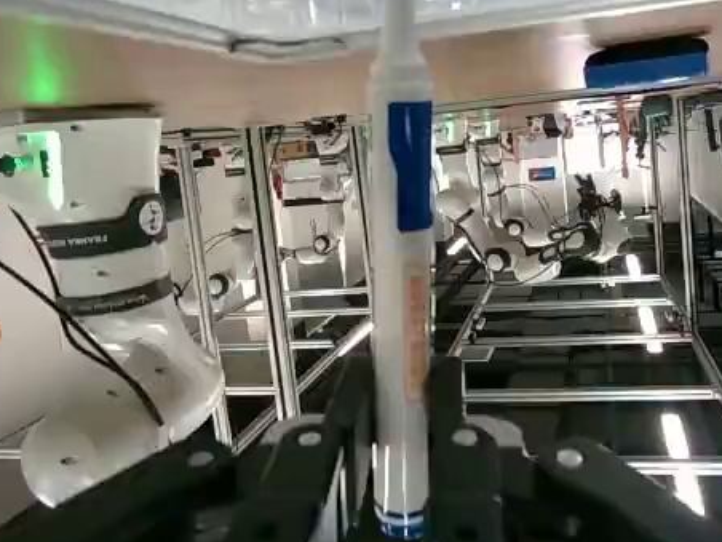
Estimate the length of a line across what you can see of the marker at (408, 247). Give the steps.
Physical span ~ 1.2 cm
Opposite edges: (372, 247), (432, 247)
Span in the image = 432 - 372 = 60 px
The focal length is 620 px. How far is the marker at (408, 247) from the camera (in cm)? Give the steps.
Distance from the camera = focal length * physical span / span in the image = 620 * 1.2 / 60 = 12.4 cm
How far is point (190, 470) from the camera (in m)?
0.099
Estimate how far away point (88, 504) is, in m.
0.091
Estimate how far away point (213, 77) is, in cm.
46.1
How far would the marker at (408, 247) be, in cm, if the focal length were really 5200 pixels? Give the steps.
Distance from the camera = focal length * physical span / span in the image = 5200 * 1.2 / 60 = 104.0 cm
